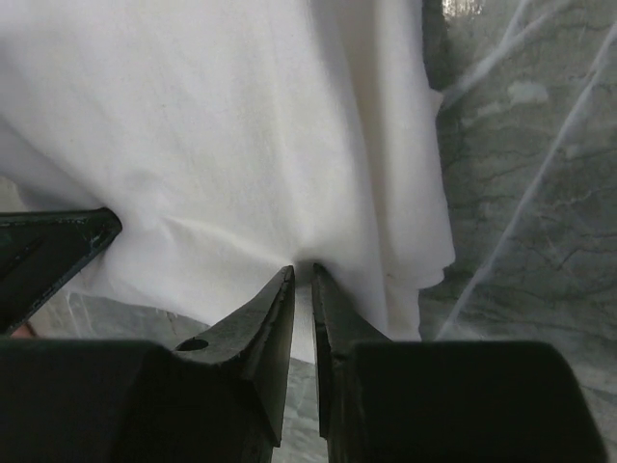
how far till the fingertips are even with the white cloth @ 254,135
I need it in mm. 35
In order to align with the white cloth @ 254,135, should the arm translate left or right? left
